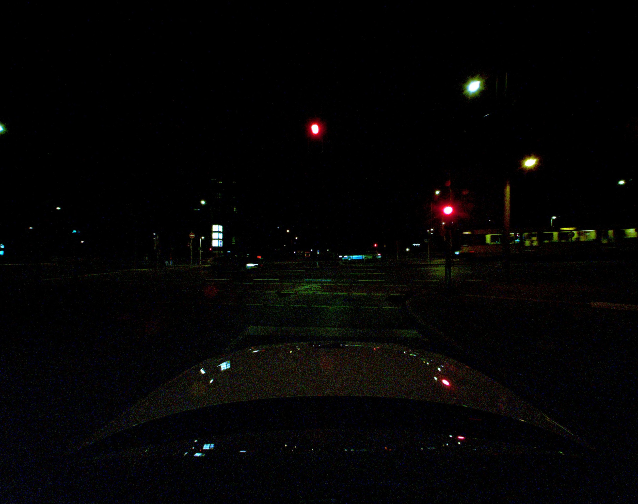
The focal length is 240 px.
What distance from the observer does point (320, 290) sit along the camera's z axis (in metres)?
9.83

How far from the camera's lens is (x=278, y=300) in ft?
25.7

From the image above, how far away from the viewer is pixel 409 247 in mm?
60151

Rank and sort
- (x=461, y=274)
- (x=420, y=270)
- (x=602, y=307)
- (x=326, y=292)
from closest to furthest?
(x=602, y=307) → (x=326, y=292) → (x=461, y=274) → (x=420, y=270)

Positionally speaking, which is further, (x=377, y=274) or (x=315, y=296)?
(x=377, y=274)

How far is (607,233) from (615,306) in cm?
2854

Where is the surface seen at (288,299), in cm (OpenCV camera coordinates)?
(-116, 158, 784)

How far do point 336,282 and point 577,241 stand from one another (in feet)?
91.9

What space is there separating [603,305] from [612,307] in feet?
0.58

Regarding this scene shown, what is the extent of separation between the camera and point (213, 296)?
27.4 ft

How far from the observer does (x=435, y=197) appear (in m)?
50.6

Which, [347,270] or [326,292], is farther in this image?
[347,270]

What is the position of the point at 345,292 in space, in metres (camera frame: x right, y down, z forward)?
(0.86, 1.59, 9.13)

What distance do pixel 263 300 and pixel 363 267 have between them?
1520cm

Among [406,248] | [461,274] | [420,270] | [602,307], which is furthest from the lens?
[406,248]

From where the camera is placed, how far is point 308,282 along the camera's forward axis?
12.6 meters

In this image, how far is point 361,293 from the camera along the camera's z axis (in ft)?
29.9

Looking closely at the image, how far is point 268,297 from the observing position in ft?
26.9

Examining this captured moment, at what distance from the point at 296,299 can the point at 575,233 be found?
28841mm

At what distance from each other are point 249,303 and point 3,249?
87.5m

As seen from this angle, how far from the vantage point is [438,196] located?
161 feet

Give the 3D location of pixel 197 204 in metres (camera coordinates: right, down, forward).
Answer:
(-31.62, -11.46, 59.95)

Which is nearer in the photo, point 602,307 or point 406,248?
point 602,307
